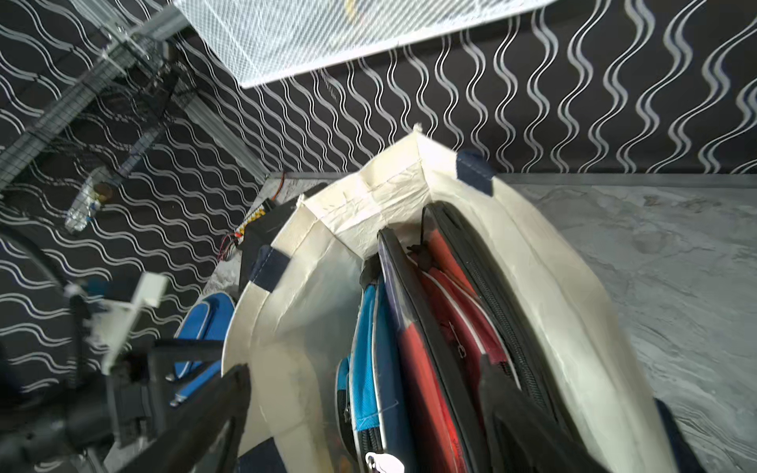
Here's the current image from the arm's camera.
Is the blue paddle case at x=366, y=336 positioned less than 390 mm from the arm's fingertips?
yes

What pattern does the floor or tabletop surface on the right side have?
Grey marble-like pattern

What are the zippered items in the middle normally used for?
Storing and carrying things

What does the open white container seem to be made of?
It seems to be made of fabric or a flexible woven material.

